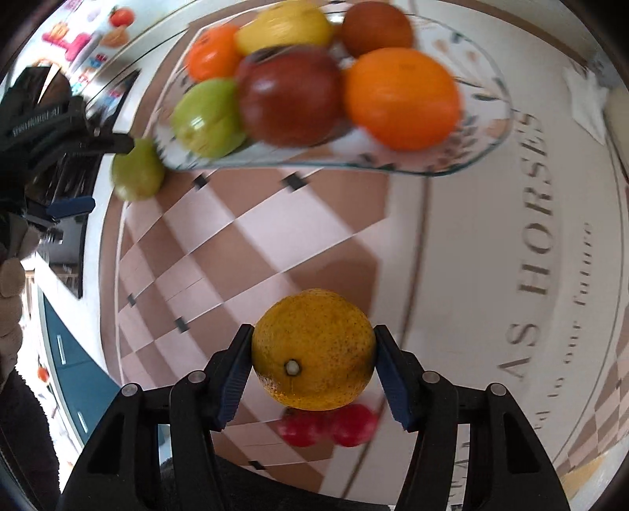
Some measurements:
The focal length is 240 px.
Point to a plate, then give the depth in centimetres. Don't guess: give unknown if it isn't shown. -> [488, 142], 10 centimeters
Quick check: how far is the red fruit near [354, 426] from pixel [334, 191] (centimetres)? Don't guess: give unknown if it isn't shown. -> That's roughly 15 centimeters.
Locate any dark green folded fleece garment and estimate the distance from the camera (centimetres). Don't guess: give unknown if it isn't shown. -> unknown
